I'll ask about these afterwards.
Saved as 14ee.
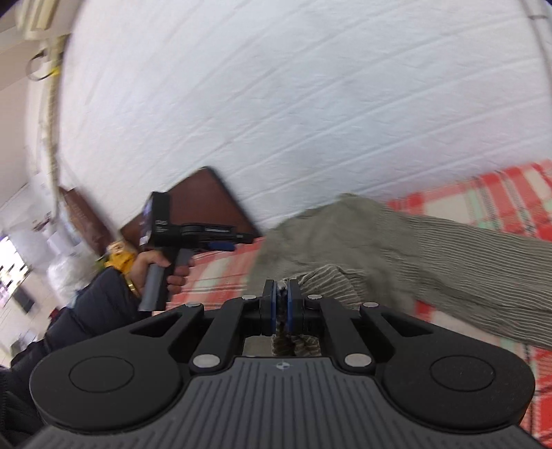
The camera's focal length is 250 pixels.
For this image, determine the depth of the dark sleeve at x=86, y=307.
12.7 inches

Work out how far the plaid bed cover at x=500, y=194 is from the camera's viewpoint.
11.4 inches

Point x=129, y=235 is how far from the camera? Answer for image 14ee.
42.7 inches

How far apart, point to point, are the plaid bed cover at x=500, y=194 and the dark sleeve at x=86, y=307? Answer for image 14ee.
26.7 inches

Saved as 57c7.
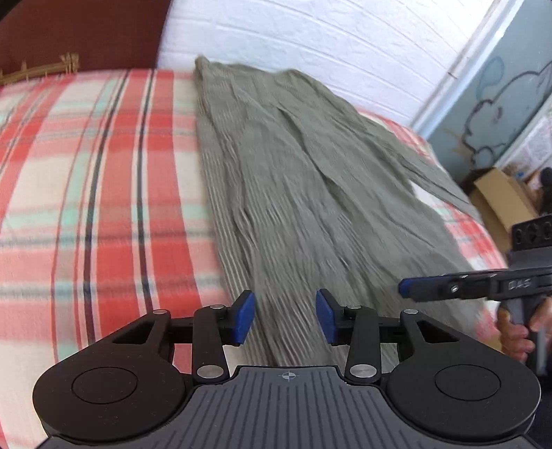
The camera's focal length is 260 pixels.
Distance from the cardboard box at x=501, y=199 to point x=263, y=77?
40.8 inches

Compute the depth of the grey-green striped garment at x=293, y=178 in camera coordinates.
12.2 inches

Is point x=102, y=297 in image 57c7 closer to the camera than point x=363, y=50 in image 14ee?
Yes

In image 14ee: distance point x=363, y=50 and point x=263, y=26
7.5 inches

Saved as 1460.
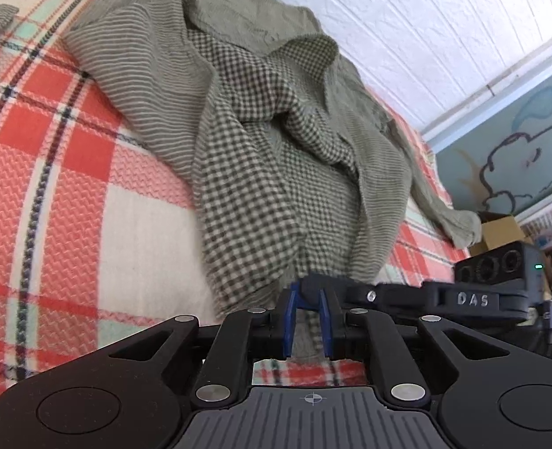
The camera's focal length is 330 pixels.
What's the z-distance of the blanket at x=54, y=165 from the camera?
6.4 inches

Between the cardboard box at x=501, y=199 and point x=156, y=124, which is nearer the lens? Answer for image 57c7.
Point x=156, y=124

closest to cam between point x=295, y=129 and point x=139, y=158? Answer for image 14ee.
Point x=295, y=129

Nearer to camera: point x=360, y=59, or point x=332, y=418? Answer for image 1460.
Point x=332, y=418

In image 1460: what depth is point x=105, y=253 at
6.6 inches

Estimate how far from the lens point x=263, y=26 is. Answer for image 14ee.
15.0 inches

